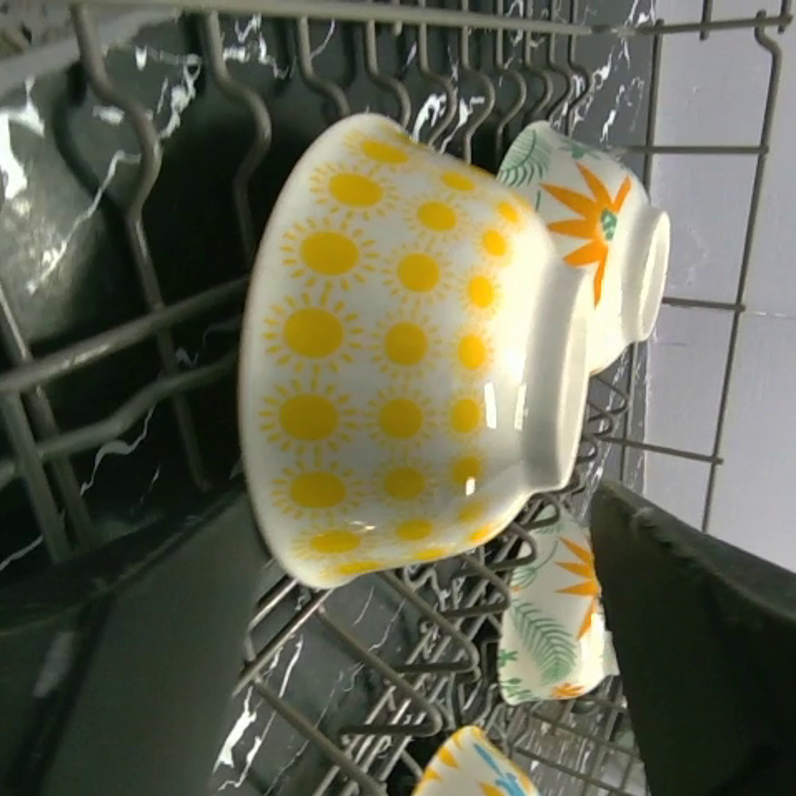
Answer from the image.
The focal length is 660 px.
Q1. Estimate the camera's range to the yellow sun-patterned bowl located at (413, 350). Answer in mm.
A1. Its depth is about 116 mm.

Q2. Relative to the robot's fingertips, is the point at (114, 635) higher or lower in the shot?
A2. In the shot, the point at (114, 635) appears lower than the robot's fingertips.

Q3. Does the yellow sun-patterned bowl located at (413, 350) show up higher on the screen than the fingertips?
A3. Yes.

